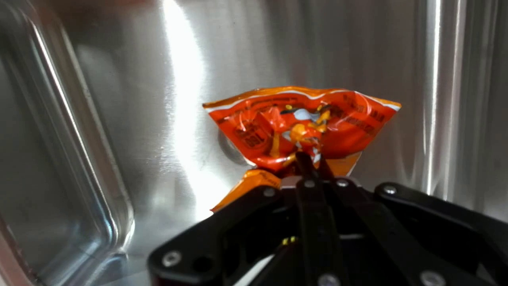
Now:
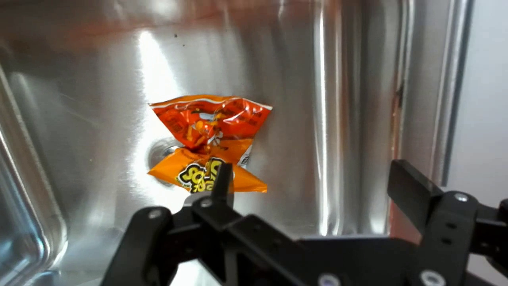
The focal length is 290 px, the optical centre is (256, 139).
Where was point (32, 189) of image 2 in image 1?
[99, 168]
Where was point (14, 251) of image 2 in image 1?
[84, 234]
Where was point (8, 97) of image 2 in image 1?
[75, 70]
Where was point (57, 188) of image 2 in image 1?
[122, 168]
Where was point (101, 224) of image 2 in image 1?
[164, 207]
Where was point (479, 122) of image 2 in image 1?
out of view
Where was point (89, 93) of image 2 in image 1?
[155, 62]
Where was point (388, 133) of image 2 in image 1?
out of view
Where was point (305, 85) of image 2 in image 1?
[409, 31]
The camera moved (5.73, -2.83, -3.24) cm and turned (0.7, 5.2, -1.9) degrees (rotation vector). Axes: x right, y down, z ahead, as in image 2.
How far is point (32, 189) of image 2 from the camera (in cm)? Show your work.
Match in image 1: (99, 168)
Lens distortion: small
Without the rotation = (99, 168) rotated by (-0.7, -5.2, 1.9) degrees = (62, 167)
Parallax in x = 62 − 32 = 30 px
Pixels from centre = 62 − 256 = -194 px
Depth = (focal length × move right − pixels from centre × move ahead) / parallax = (290 × 5.73 − (-194) × (-3.24)) / 30 = (1661.7 − 628.56) / 30 = 1033.14 / 30 = 34.4 cm
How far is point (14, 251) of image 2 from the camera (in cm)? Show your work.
Match in image 1: (84, 234)
Lens distortion: small
Without the rotation = (84, 234) rotated by (-0.7, -5.2, 1.9) degrees = (42, 237)
Parallax in x = 42 − 14 = 28 px
Pixels from centre = 42 − 256 = -214 px
Depth = (focal length × move right − pixels from centre × move ahead) / parallax = (290 × 5.73 − (-214) × (-3.24)) / 28 = (1661.7 − 693.36) / 28 = 968.34 / 28 = 34.6 cm
